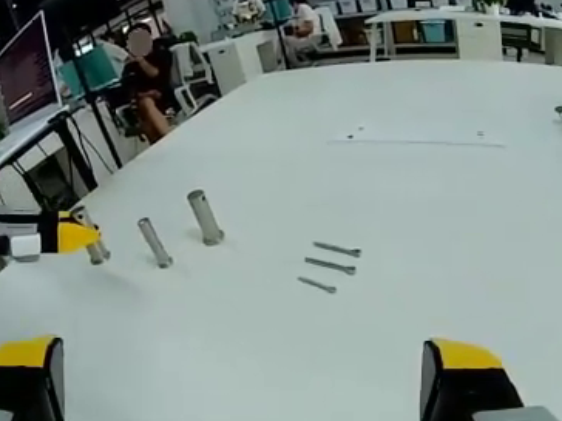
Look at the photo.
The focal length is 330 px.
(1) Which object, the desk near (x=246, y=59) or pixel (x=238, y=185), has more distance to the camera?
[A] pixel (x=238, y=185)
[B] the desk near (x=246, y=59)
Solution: [B]
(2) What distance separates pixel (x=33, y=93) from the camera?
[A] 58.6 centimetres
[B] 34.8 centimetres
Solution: [A]
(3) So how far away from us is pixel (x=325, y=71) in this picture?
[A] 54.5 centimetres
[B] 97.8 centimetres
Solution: [B]
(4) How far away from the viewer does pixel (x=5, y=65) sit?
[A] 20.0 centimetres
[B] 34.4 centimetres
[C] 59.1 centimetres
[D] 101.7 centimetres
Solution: [C]
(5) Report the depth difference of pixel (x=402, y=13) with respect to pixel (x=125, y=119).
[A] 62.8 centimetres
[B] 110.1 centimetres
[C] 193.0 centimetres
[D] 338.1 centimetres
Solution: [A]
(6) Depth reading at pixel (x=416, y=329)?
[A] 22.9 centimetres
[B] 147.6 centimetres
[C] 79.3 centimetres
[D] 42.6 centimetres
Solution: [A]
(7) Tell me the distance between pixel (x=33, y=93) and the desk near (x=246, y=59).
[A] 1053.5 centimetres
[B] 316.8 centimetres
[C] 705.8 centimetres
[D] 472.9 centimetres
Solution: [B]
